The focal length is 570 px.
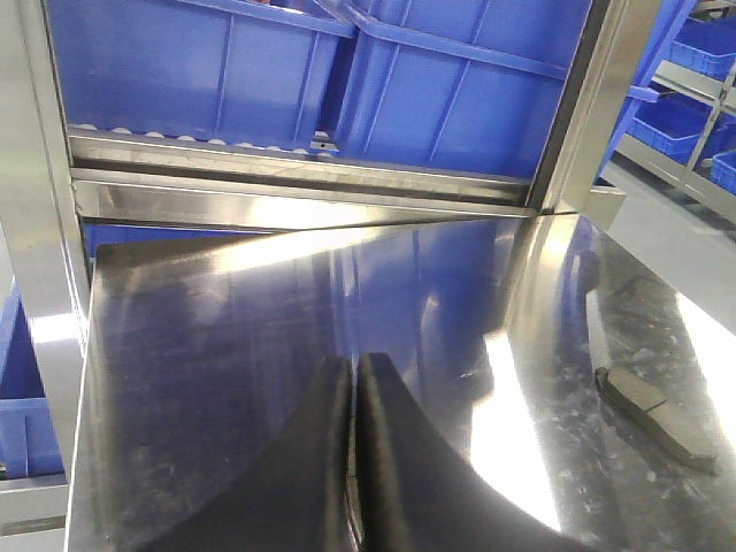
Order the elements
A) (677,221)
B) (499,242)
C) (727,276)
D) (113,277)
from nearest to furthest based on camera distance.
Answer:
1. (113,277)
2. (499,242)
3. (727,276)
4. (677,221)

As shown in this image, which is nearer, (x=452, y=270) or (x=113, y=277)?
(x=113, y=277)

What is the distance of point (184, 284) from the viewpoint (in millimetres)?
546

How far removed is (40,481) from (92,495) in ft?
2.091

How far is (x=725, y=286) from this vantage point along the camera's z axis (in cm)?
224.6

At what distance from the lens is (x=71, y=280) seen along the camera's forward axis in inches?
23.18

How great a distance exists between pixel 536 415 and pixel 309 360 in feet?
0.620

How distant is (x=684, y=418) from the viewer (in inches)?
18.10

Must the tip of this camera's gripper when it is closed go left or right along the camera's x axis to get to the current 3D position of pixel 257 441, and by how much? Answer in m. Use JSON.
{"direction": "left", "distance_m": 0.069}

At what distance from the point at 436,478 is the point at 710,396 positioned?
535 mm

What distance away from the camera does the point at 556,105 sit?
0.784 m

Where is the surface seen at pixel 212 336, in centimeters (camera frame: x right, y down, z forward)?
(-12.2, 7.5, 49.0)

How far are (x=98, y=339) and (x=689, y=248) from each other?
2570 millimetres

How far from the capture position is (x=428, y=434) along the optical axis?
86mm

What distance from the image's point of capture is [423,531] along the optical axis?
0.199 ft

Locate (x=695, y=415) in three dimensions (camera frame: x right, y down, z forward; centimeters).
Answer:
(28.6, 14.0, 48.0)

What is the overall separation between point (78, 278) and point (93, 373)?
18.4 centimetres

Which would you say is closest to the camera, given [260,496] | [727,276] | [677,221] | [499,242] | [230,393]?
[260,496]

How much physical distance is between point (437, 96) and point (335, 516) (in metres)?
0.714

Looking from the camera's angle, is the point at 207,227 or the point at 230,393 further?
the point at 207,227

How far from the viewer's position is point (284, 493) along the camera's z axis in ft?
0.227

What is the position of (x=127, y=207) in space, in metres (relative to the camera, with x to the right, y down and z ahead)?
(-0.234, -0.043, 0.588)

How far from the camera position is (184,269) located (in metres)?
0.567

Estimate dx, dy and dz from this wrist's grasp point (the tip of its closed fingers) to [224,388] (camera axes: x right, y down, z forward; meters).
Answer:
(-0.101, 0.078, 0.322)

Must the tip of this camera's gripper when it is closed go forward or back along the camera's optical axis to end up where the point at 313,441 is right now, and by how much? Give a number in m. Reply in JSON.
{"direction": "back", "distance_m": 0.038}

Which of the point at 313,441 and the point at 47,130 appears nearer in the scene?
the point at 313,441

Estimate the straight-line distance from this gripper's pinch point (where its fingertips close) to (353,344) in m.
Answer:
0.387
